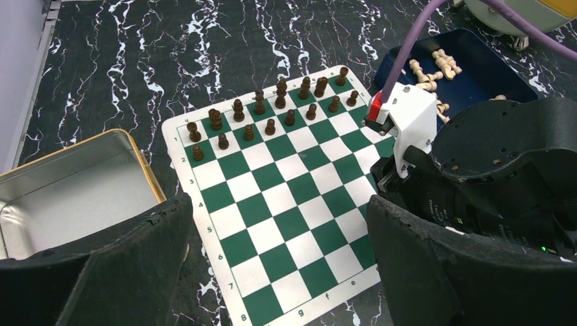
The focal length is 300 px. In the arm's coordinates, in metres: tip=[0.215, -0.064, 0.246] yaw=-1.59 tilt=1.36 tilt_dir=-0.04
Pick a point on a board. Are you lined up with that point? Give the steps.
Board: at (279, 189)
Spot straight below the gripper: (264, 270)
Offset right in the image ≈ 0.018 m
Offset up in the image ≈ 0.106 m
Image right, in the arm's axes = (cos(yaw), sin(yaw)) = (cos(-1.59), sin(-1.59)) = (-0.019, -1.000)
Image up, in the arm's axes = (-sin(yaw), cos(yaw)) = (1.000, -0.019)
Move = offset right × image right + offset up × image up = 0.018 × (-0.019, -1.000) + 0.106 × (1.000, -0.019) = (0.106, -0.020) m
Goal = tip + move = (0.215, -0.064) + (0.106, -0.020) = (0.321, -0.084) m
Length of the move = √(0.106² + (-0.020)²) = 0.108 m
Lined up (within 0.02 m)? 0.108 ≥ 0.02, so no
